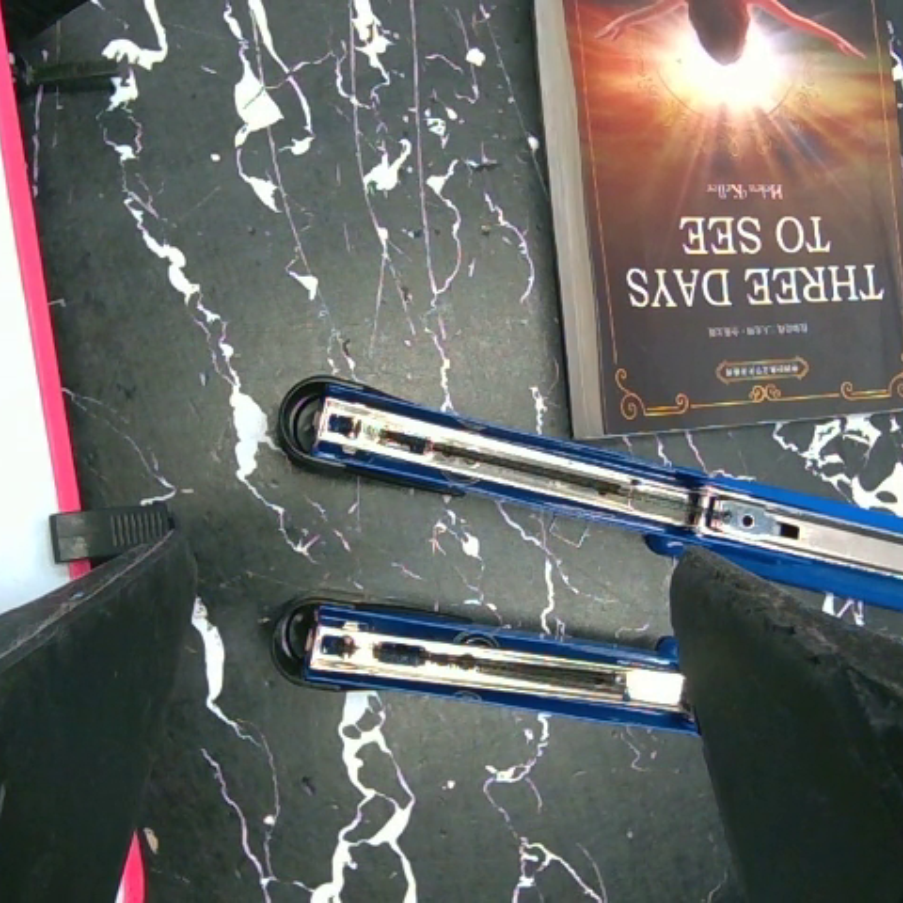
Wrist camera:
How much left-right adjustment before the fingers are lined up with the book at x=715, y=98? [centimetres]
Looks like 10.3 cm to the right.
Estimate how much forward motion is left before the fingertips come level with the book at x=715, y=98. [centimetres]
Estimated 20.7 cm.
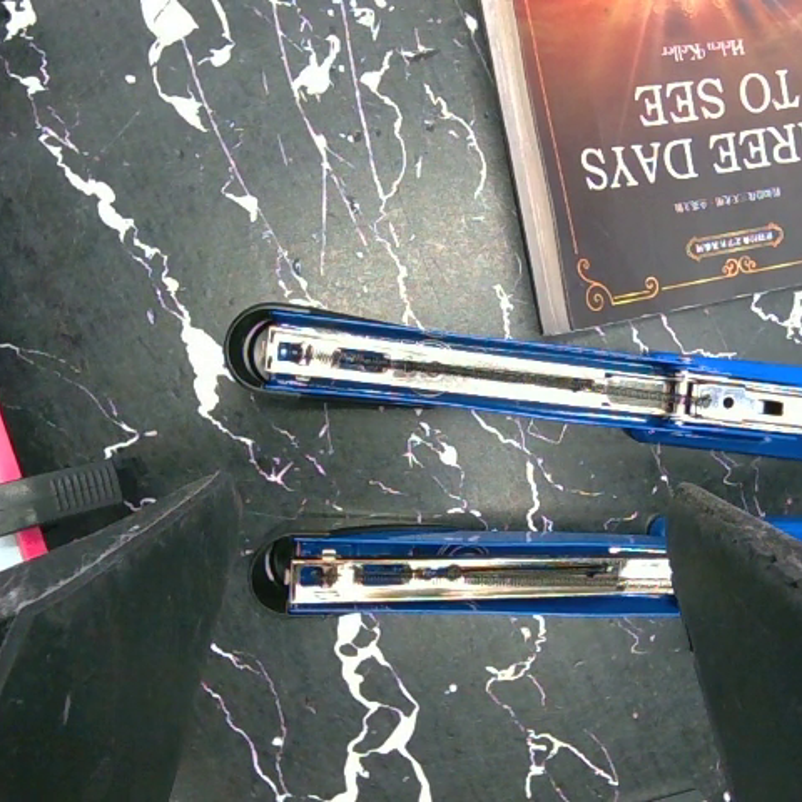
How much left-right adjustment before the fingers are lined up with the book at x=694, y=129? [centimetres]
Looks like 8.3 cm to the right.
Estimate how much forward motion is left before the fingertips come level with the book at x=694, y=129. [centimetres]
Estimated 14.8 cm.
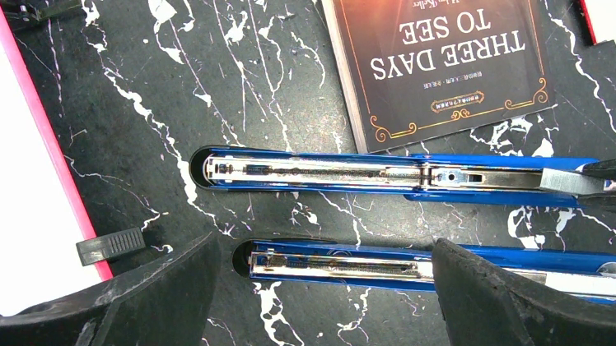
How much left-right adjustment before the fingers are lined up with the book at x=441, y=59? [centimetres]
Looks like 7.6 cm to the right.
Estimate how much forward motion is left before the fingertips come level with the book at x=441, y=59. [centimetres]
Estimated 13.9 cm.
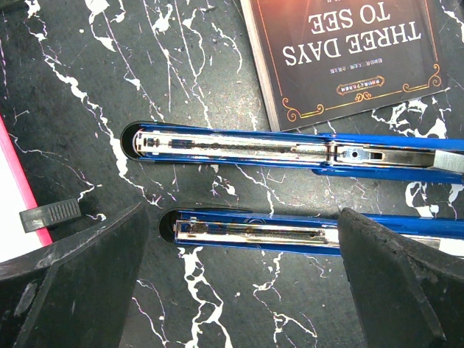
How much left-right adjustment before the fingers are lined up with the book at x=346, y=47? [centimetres]
Looks like 7.6 cm to the right.
Estimate how much forward motion is left before the fingertips come level with the book at x=346, y=47. [centimetres]
Estimated 13.9 cm.
